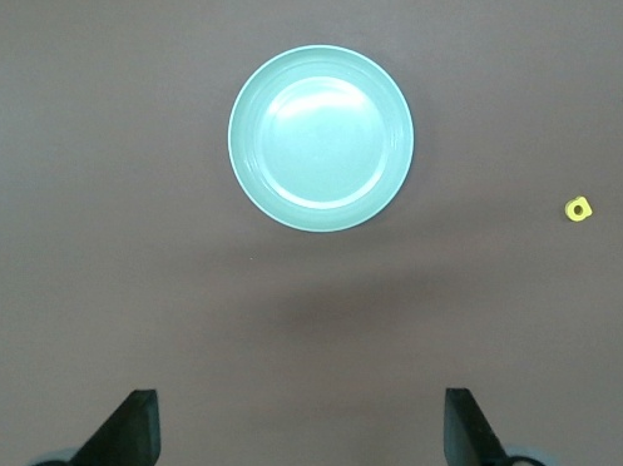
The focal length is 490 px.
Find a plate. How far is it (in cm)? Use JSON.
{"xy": [320, 122], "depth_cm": 53.0}
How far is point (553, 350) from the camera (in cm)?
57.5
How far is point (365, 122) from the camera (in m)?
0.53
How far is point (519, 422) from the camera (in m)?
0.59
